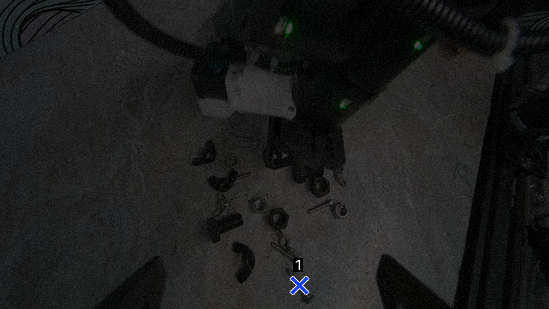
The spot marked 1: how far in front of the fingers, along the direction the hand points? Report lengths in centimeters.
Around 9.2 cm forward.
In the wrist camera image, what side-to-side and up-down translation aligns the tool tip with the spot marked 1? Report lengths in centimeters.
You'd go 3.1 cm to the right and 16.9 cm down.
